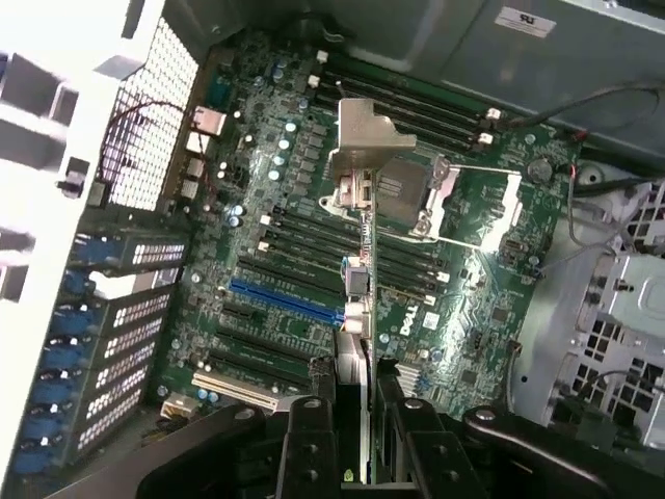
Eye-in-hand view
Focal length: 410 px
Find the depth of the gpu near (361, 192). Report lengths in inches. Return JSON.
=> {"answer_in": 5.7}
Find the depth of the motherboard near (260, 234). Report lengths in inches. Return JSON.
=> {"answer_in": 12.6}
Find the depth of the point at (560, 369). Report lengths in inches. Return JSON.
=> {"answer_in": 14.1}
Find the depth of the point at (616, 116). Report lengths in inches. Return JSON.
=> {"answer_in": 11.5}
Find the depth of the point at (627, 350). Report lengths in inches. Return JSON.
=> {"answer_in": 12.2}
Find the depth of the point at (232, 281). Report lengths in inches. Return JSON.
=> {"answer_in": 13.1}
